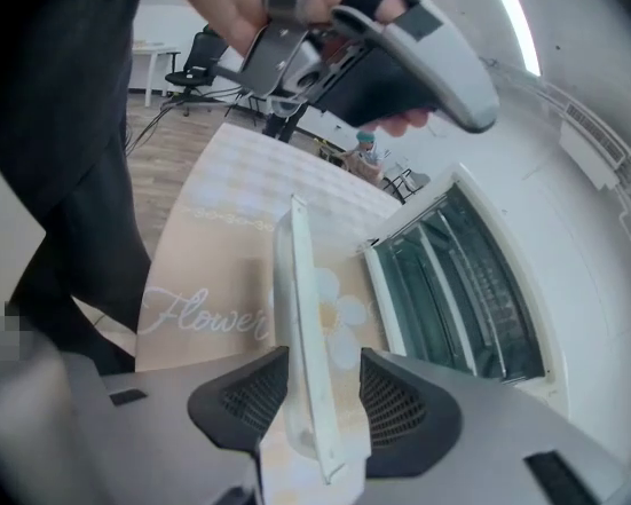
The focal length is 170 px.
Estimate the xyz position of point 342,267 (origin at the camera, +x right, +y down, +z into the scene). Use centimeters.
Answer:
(5.6, 3.0, 35.0)

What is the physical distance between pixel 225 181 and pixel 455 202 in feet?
1.444

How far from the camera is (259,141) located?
456 millimetres

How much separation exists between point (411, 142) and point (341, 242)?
3.837 meters

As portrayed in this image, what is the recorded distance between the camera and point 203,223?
249 mm

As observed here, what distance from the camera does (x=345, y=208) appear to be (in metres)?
0.477

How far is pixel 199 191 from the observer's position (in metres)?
0.274

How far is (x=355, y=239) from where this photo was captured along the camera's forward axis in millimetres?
422

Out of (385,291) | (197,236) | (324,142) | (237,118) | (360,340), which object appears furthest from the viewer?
(324,142)

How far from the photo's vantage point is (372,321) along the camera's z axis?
0.312 m

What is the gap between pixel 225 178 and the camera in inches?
12.60

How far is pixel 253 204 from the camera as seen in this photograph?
321mm

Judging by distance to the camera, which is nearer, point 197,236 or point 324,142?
point 197,236

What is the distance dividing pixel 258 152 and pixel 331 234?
0.293 m

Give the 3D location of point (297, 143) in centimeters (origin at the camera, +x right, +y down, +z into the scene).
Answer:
(-29.4, -165.4, 242.7)

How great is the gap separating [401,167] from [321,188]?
3.848 m

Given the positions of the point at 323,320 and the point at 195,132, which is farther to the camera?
the point at 195,132

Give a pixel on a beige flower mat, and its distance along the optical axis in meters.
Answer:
(189,296), 0.188 meters
